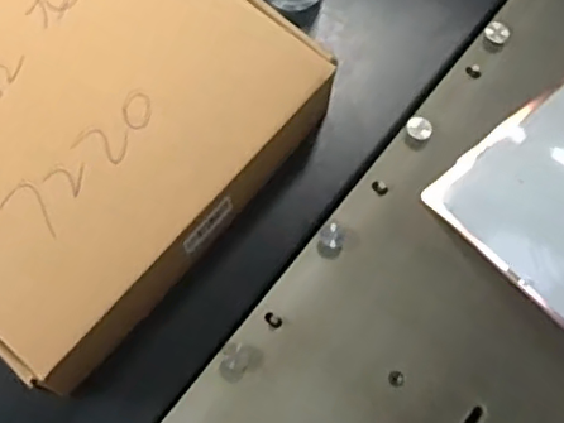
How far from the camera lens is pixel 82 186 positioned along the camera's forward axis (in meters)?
0.508

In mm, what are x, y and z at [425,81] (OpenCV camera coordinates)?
(128, -117, 643)

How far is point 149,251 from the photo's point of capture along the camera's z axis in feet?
1.631

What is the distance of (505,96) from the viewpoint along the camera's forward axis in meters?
0.624

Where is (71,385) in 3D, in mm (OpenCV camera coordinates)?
(-155, 128, 526)

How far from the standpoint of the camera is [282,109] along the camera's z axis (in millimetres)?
533

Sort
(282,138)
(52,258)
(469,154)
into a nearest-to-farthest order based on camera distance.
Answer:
(52,258) → (282,138) → (469,154)

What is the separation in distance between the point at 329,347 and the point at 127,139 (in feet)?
0.715

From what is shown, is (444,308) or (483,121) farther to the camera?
(483,121)

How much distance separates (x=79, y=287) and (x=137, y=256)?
44 millimetres

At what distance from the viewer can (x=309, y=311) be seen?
1.829 feet

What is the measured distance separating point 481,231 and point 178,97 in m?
0.259

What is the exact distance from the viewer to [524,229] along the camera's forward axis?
576 mm

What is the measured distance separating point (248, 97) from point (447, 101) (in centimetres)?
19.0

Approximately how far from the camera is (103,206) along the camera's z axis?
505 millimetres

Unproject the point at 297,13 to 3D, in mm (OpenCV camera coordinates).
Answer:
(15, -186, 662)

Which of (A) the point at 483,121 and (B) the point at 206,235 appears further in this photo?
(A) the point at 483,121

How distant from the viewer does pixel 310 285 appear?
56.4 centimetres

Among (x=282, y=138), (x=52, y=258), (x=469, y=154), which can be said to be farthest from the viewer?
(x=469, y=154)

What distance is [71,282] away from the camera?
48.8cm

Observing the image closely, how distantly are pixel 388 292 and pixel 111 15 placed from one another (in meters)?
0.307

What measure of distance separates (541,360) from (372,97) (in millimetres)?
254

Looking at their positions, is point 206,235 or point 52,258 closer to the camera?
point 52,258
